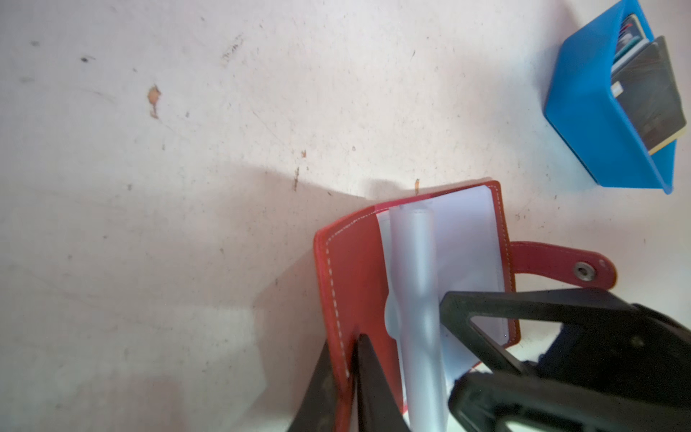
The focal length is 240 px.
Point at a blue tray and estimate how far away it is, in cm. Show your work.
Position in the image: (584, 111)
Opposite edges: (588, 24), (622, 187)
Size in pixels = √((622 - 588)² + (187 - 24)²) = 167 px
Real size ≈ 13.0 cm
Depth = focal length × real size / size in pixels = 240 × 13.0 / 167 = 18.7 cm
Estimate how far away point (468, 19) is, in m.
0.16
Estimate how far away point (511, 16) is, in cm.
17.7
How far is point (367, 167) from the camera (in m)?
0.12
